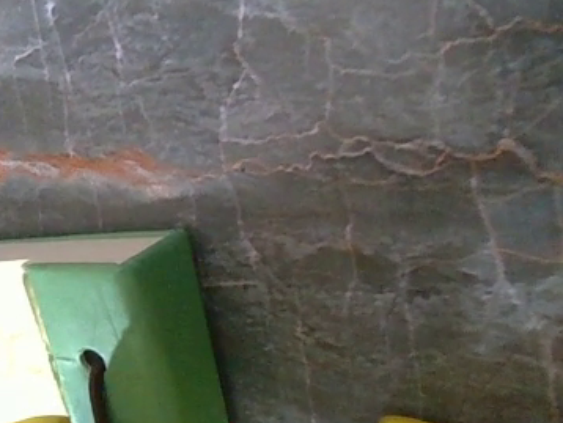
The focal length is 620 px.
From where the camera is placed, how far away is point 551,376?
8.1cm

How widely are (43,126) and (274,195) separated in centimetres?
4.3

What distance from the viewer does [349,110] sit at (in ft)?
0.265

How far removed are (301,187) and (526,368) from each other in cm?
3.8

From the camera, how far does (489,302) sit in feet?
0.267

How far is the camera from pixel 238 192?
0.090m

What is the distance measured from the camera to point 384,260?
85mm

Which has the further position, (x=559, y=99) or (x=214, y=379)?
(x=214, y=379)

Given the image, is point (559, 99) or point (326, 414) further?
point (326, 414)

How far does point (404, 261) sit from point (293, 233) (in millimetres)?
16

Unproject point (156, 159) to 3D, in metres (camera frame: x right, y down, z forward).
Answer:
(-0.019, -0.008, 0.094)

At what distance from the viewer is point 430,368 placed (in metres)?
0.087

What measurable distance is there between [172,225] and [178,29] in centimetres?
3.0

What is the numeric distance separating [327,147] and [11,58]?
0.184 ft

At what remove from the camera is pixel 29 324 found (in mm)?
92

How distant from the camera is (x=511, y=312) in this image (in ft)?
0.265

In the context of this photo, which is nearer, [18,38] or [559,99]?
[559,99]

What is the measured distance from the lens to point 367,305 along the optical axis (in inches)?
3.46

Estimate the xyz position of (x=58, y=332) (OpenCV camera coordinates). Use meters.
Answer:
(-0.033, 0.018, 0.089)

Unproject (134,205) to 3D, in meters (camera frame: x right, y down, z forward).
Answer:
(-0.024, -0.001, 0.098)

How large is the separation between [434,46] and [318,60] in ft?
0.048
